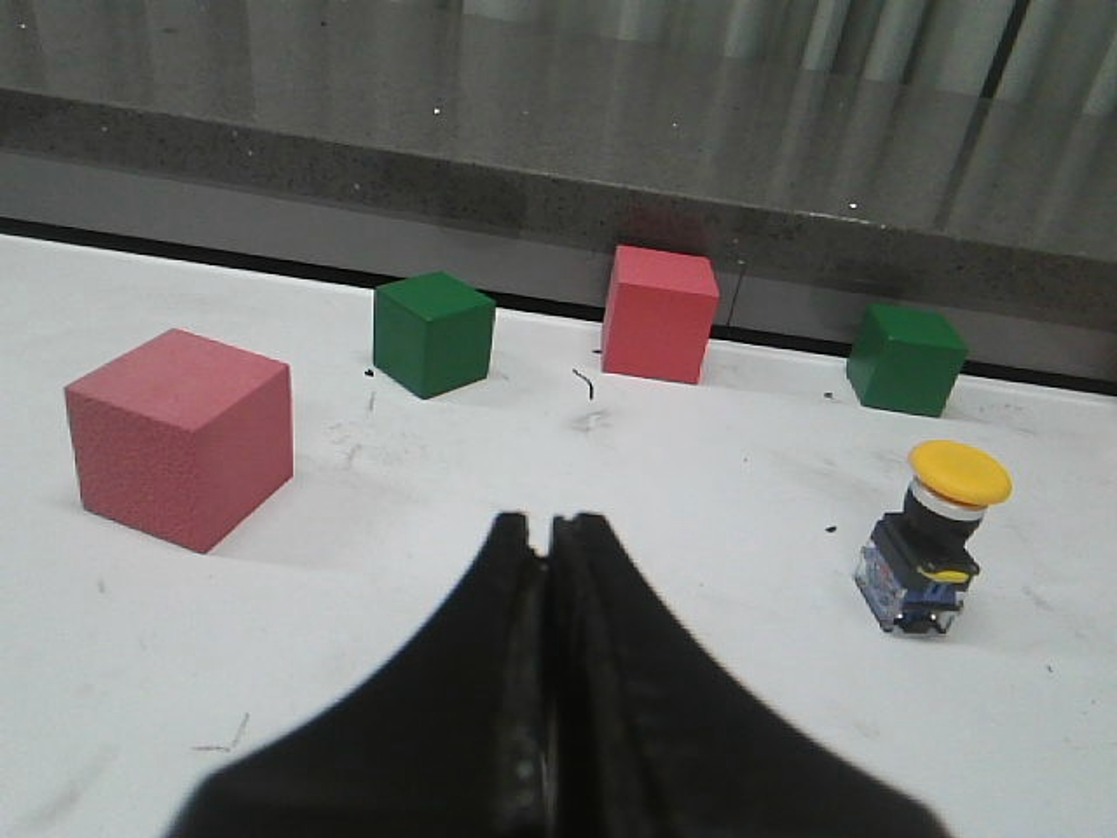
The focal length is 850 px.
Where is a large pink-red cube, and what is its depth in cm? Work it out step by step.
Pixel: (180, 435)
Endpoints: (66, 399), (292, 474)
Apparent span = √((292 - 66)² + (474 - 399)²) = 238 px
Actual span ≈ 9.5 cm
Depth = focal length × actual span / apparent span = 850 × 9.5 / 238 = 33.9 cm
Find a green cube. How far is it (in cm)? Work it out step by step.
Pixel: (906, 358)
Endpoints: (893, 411), (919, 308)
Apparent span = √((919 - 893)² + (411 - 308)²) = 106 px
Actual span ≈ 6.8 cm
Depth = focal length × actual span / apparent span = 850 × 6.8 / 106 = 54.5 cm
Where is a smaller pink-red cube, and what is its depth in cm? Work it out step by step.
Pixel: (662, 313)
Endpoints: (650, 377), (670, 251)
Apparent span = √((670 - 650)² + (377 - 251)²) = 128 px
Actual span ≈ 8.0 cm
Depth = focal length × actual span / apparent span = 850 × 8.0 / 128 = 53.1 cm
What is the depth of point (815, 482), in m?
0.45
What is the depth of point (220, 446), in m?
0.33
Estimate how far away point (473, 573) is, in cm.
10.4
